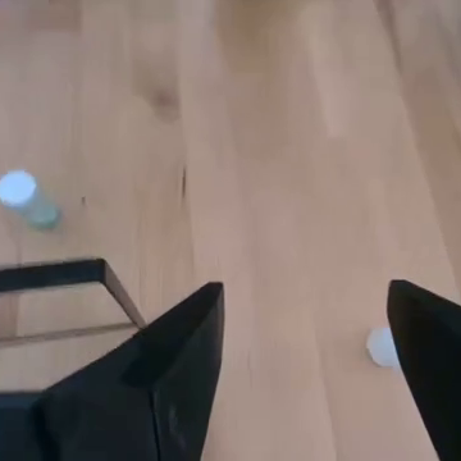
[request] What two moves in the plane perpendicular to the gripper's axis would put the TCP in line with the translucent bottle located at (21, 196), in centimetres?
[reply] Move the gripper 18.9 centimetres to the left and 2.6 centimetres down.
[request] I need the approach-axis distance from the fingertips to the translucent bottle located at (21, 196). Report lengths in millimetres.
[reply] 189 millimetres along the approach axis.
